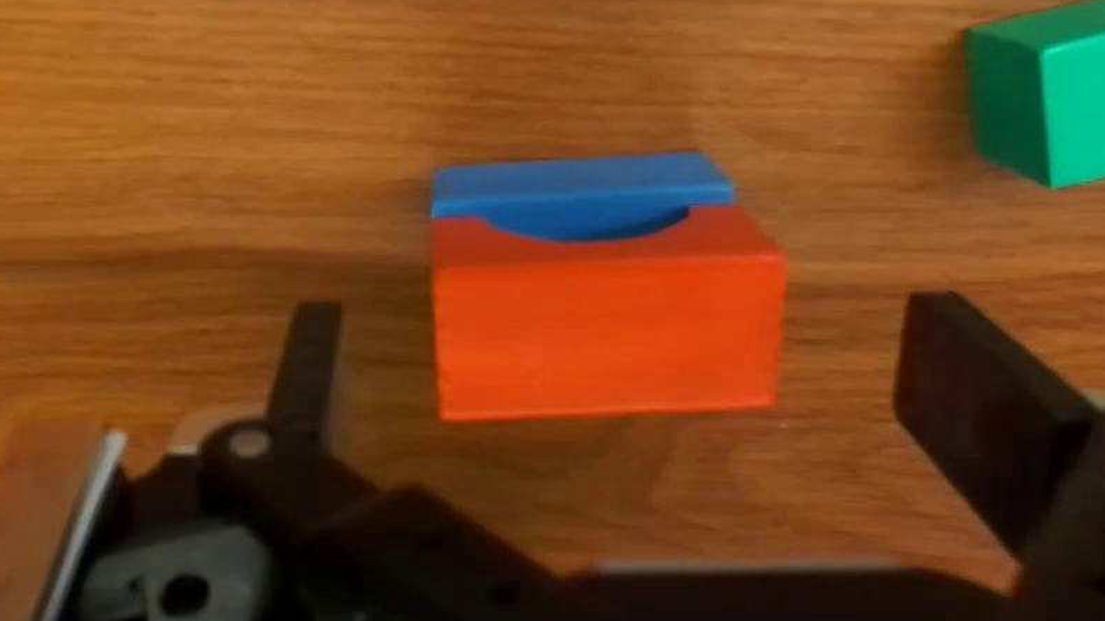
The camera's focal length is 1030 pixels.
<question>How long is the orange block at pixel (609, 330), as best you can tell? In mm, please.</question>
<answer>Looks like 60mm.</answer>
